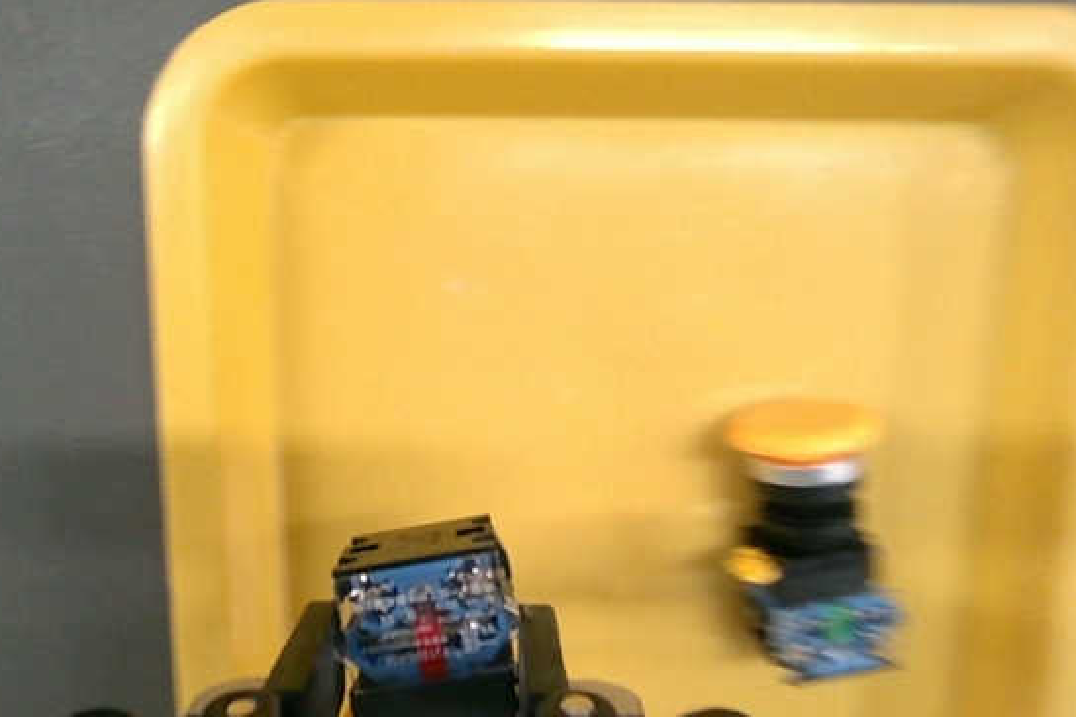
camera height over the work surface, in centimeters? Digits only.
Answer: 23.2
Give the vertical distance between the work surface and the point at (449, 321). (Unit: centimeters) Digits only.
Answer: 0.0
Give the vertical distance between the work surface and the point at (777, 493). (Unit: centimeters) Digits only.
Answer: 2.9
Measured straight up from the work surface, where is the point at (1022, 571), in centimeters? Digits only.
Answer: 1.7
